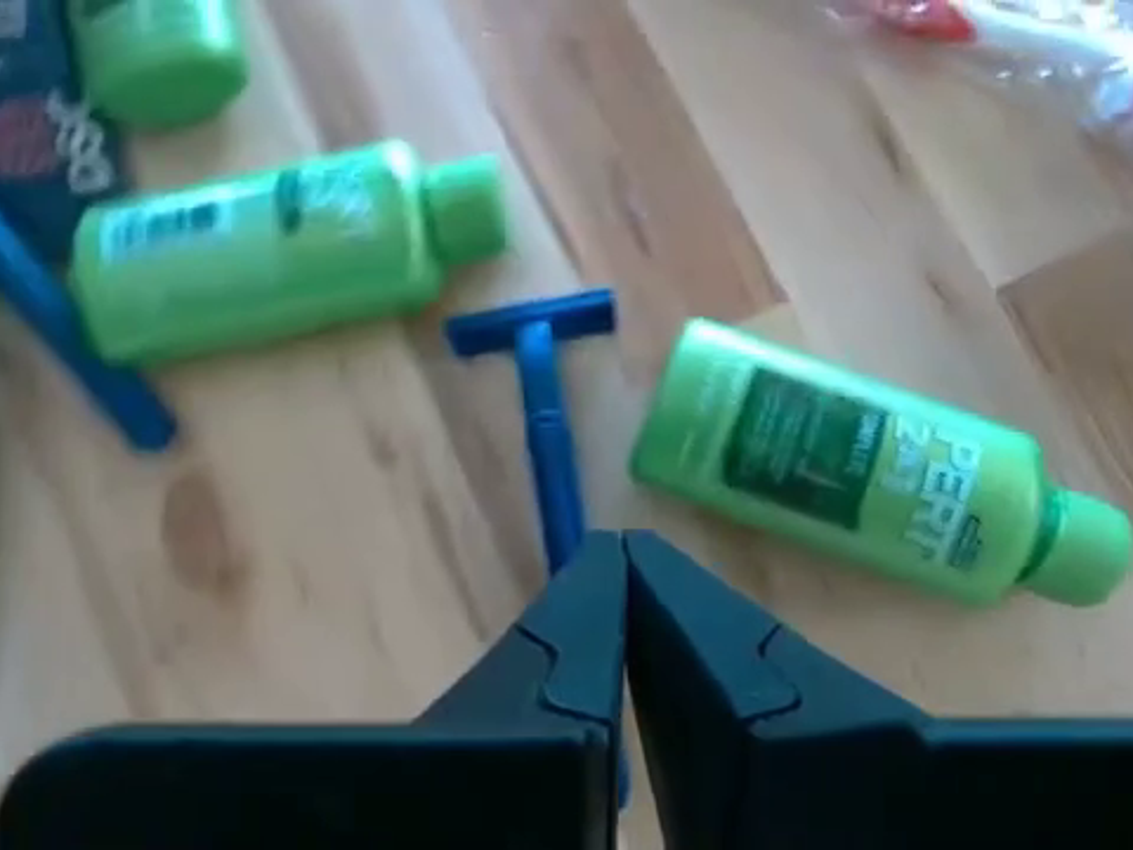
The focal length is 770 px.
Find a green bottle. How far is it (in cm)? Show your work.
Location: (808, 449)
Edge pixels: (658, 396), (1129, 566)
Apparent span = sqrt((1129 - 658)**2 + (566 - 396)**2) = 501 px
Physical span ~ 9.7 cm
Depth = focal length * physical span / apparent span = 770 * 9.7 / 501 = 14.9 cm
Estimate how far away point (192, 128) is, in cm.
19.9
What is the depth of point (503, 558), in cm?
17.6
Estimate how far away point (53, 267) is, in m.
0.187
